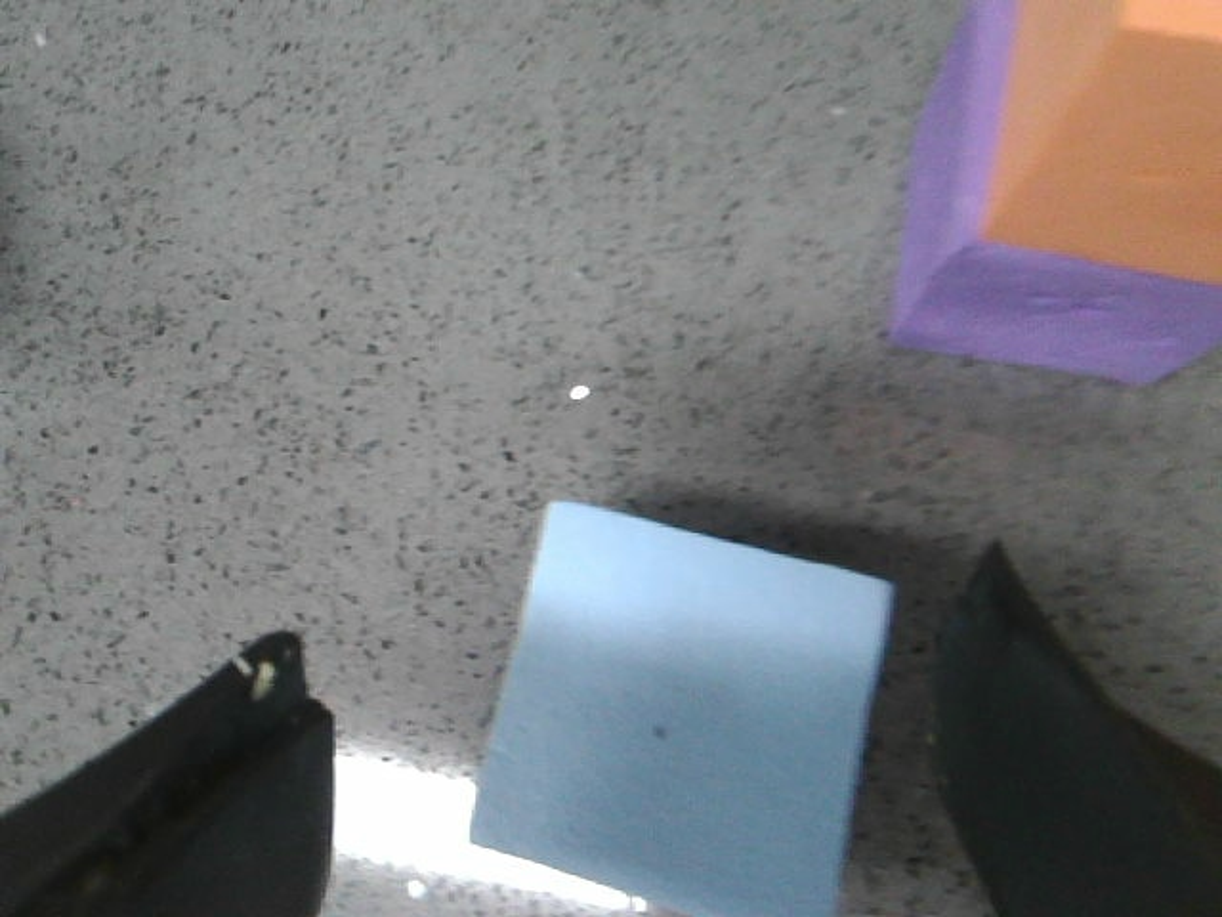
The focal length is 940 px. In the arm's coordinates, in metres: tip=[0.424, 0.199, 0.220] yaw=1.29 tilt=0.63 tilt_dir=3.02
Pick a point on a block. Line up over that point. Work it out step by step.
Block: at (688, 709)
Spot straight below the gripper: (656, 693)
Gap right in the picture ≈ 0.005 m
Gap up in the picture ≈ -0.003 m
Picture right, in the arm's axes = (cos(yaw), sin(yaw)) = (cos(1.29), sin(1.29)) = (0.277, 0.961)
Picture up, in the arm's axes = (-sin(yaw), cos(yaw)) = (-0.961, 0.277)
Move = gap right × picture right + gap up × picture up = 0.005 × (0.277, 0.961) + (-0.003) × (-0.961, 0.277) = (0.004, 0.004) m
Goal = tip + move = (0.424, 0.199) + (0.004, 0.004) = (0.428, 0.203) m
Length of the move = √(0.004² + 0.004²) = 0.006 m
Lined up to begin with (within 0.02 m)? 0.006 < 0.02, so yes
